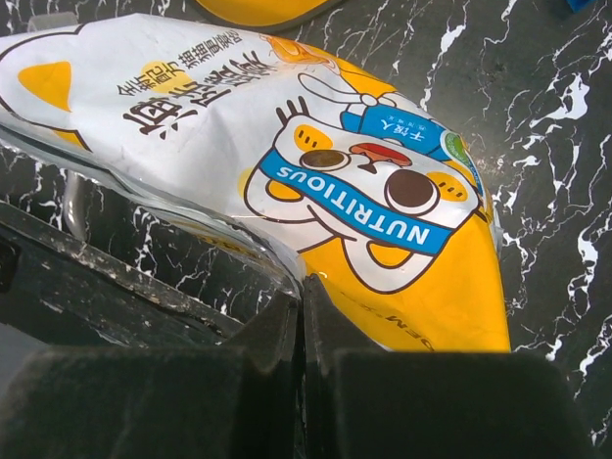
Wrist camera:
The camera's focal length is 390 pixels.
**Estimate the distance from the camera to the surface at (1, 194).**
about 18.5in

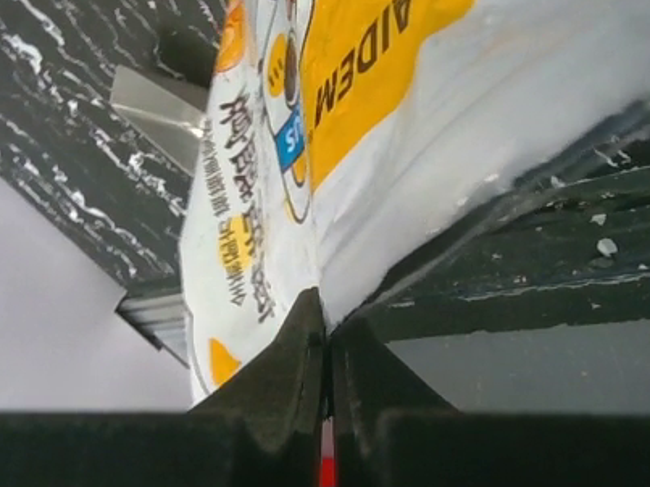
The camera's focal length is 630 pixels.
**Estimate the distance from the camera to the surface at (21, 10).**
about 21.2in

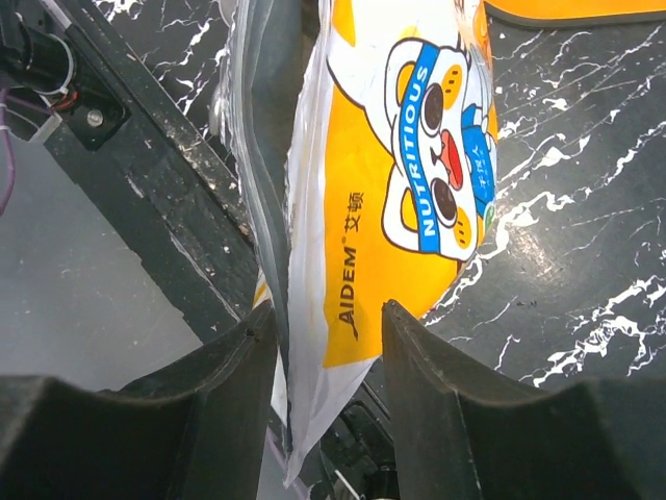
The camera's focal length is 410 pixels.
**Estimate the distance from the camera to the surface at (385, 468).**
about 17.0in

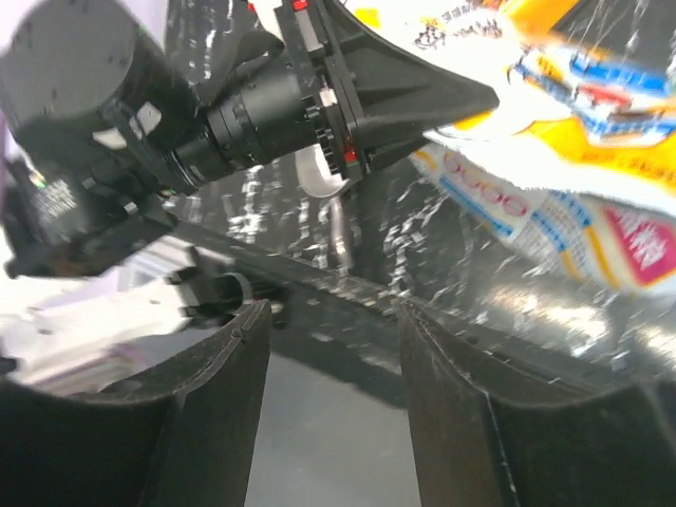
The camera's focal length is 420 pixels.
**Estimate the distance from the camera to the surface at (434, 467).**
about 3.8in

